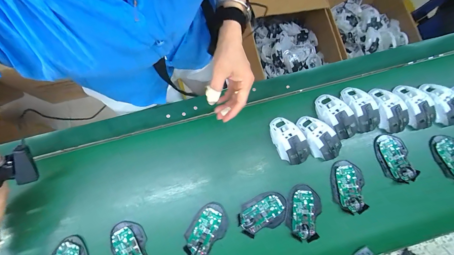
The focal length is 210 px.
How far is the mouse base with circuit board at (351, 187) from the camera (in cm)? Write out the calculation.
Opposite edges: (343, 160), (353, 215)
Real size: about 12.6 cm
Size in pixels = sqrt((353 - 343)^2 + (215 - 160)^2) = 56 px
Depth = focal length * real size / size in pixels = 210 * 12.6 / 56 = 47.2 cm
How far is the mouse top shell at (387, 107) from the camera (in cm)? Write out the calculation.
Opposite edges: (379, 88), (392, 133)
Real size: about 11.4 cm
Size in pixels = sqrt((392 - 379)^2 + (133 - 88)^2) = 47 px
Depth = focal length * real size / size in pixels = 210 * 11.4 / 47 = 50.9 cm
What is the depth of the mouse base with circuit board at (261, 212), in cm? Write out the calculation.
Opposite edges: (238, 225), (286, 201)
Real size: about 11.6 cm
Size in pixels = sqrt((286 - 238)^2 + (225 - 201)^2) = 54 px
Depth = focal length * real size / size in pixels = 210 * 11.6 / 54 = 45.1 cm
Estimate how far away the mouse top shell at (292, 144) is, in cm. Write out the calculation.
Opposite edges: (277, 117), (300, 163)
Real size: about 12.0 cm
Size in pixels = sqrt((300 - 277)^2 + (163 - 117)^2) = 51 px
Depth = focal length * real size / size in pixels = 210 * 12.0 / 51 = 49.4 cm
